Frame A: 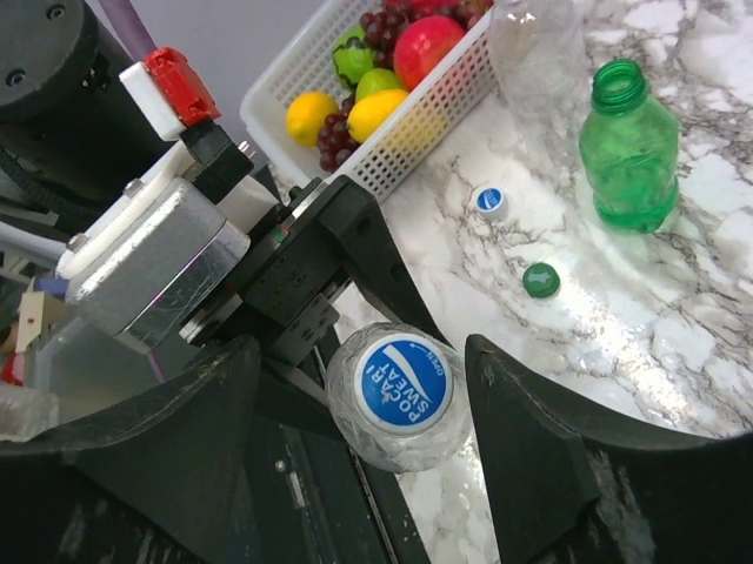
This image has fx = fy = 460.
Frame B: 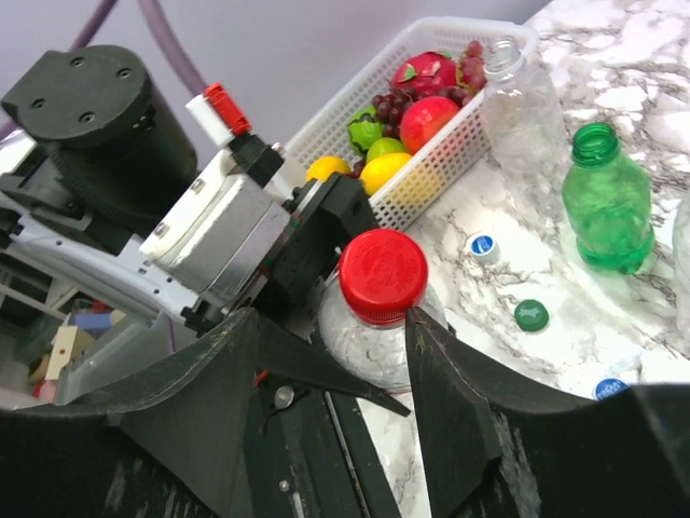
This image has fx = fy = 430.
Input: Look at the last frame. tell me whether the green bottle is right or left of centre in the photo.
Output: Right
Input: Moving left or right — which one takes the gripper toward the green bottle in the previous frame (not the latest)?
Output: Right
